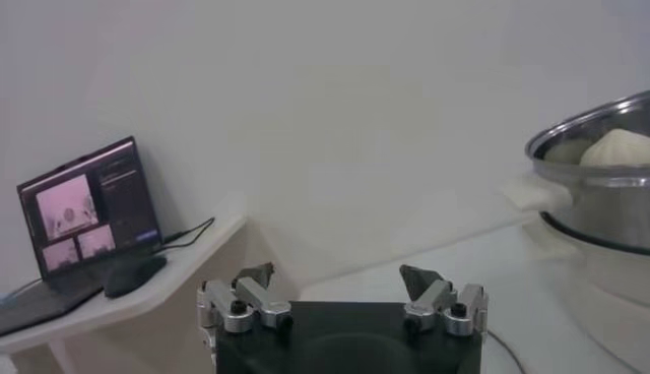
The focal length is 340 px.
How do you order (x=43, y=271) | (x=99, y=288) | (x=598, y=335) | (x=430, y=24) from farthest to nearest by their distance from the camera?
(x=43, y=271) > (x=430, y=24) > (x=99, y=288) > (x=598, y=335)

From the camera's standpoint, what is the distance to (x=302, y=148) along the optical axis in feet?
2.307

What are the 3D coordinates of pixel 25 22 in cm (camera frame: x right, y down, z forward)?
(-66.1, -36.3, 72.9)

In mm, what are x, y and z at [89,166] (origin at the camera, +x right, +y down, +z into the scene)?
(-547, -51, 765)

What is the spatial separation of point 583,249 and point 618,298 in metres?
0.052

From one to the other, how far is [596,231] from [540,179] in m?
0.070

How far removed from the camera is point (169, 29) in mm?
686

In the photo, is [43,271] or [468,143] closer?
[468,143]

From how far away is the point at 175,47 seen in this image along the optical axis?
2.273 ft

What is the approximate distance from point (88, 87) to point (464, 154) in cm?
82.7

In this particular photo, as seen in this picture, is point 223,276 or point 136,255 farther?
point 223,276

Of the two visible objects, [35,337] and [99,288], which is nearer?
[35,337]

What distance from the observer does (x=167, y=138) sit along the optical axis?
743 millimetres

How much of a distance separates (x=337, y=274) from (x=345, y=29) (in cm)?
51.2

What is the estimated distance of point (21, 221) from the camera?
849mm

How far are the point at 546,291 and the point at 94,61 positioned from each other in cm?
96.4

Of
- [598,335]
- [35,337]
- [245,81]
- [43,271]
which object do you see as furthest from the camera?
[43,271]

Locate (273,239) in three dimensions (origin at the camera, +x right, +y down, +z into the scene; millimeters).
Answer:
(-120, 115, 761)

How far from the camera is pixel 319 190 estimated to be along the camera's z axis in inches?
28.30

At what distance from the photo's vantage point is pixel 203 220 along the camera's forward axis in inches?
30.51

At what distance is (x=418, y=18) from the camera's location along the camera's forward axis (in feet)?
2.008

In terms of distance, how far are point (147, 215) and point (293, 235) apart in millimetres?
325

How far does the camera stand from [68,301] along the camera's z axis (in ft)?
1.756
